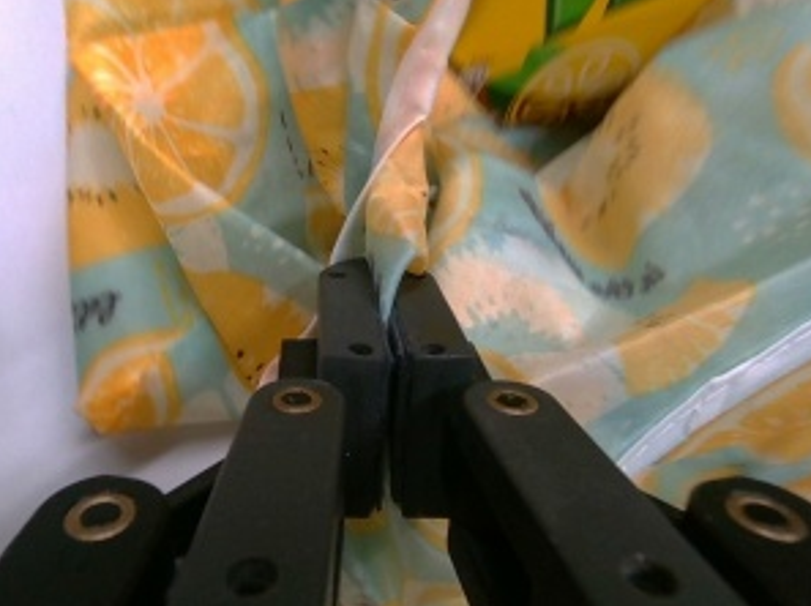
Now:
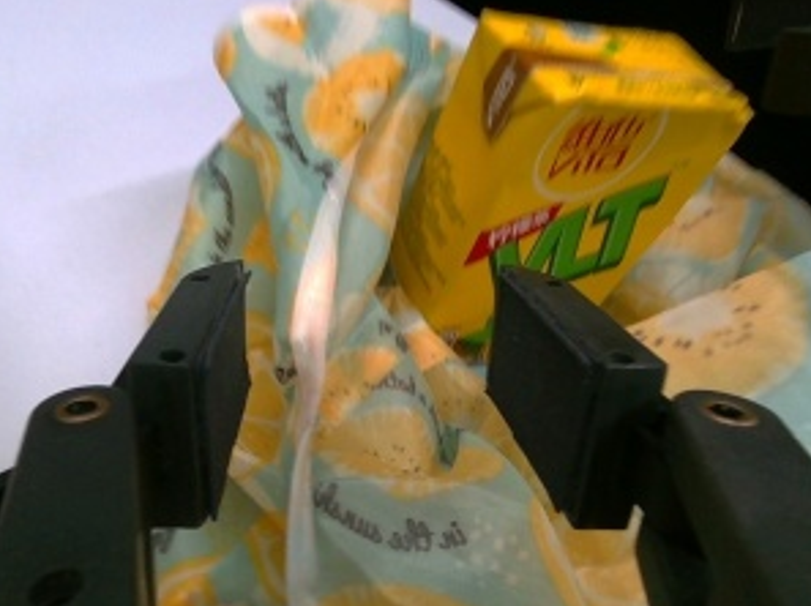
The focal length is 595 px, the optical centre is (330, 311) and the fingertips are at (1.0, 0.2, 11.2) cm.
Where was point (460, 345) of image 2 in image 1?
[487, 94]
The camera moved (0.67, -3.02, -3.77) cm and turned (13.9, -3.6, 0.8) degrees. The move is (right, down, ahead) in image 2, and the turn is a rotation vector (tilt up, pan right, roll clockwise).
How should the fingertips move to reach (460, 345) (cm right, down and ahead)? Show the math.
Match in image 1: (487, 94)
Lens distortion: small
Without the rotation = (487, 94) rotated by (-13.9, 3.6, -0.8) degrees = (516, 242)
Shift in y = 242 - 345 = -103 px
Pixels from centre = 242 - 311 = -69 px
Depth = (focal length * move down - pixels from centre * move ahead) / shift = (595 * (-3.02) - (-69) * (-3.77)) / (-103) = (-1796.9 - 260.13) / (-103) = -2057.03 / (-103) = 20.0 cm
Right of the camera = (x - centre x) * depth / focal length = (460 - 330) * 20.0 / 595 = 4.4 cm
Down from the camera = (y - centre y) * depth / focal length = (345 - 311) * 20.0 / 595 = 1.1 cm
From the fingertips = (right, down, depth) - fingertips = (4.4, 1.1, 20.0) - (1.0, 0.2, 11.2) = (3.4, 0.9, 8.8) cm
Would the fingertips close on that exact spot? no
